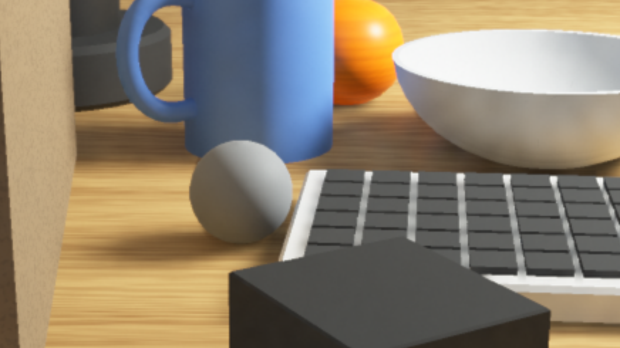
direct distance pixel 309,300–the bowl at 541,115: 8.9 in
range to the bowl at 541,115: 23.2 in
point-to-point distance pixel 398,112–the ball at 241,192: 9.3 in
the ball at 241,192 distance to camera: 20.2 in
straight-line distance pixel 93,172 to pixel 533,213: 8.4 in
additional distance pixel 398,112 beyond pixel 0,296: 14.9 in
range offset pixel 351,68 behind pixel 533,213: 8.0 in
